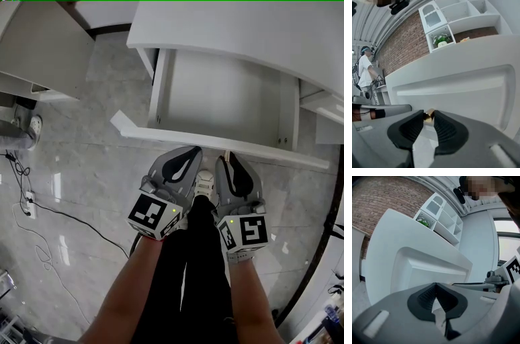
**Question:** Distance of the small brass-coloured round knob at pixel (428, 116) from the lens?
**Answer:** ~9.6 cm

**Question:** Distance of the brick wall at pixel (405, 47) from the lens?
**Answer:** ~109.9 cm

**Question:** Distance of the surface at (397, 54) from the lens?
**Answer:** ~123.6 cm

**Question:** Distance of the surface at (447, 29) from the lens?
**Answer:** ~54.0 cm

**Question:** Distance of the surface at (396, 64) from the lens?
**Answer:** ~130.3 cm

